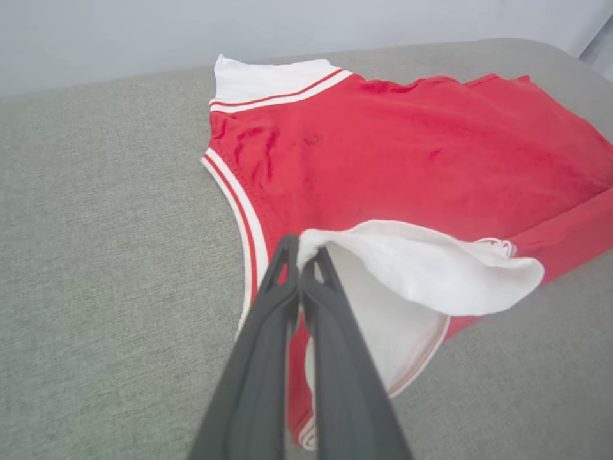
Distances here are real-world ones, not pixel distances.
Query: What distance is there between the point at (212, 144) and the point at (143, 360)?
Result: Best guess: 16.8 cm.
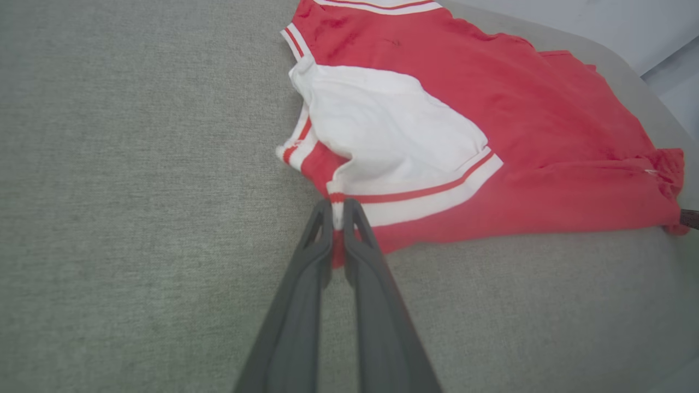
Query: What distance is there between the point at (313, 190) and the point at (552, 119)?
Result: Best guess: 25.6 cm.
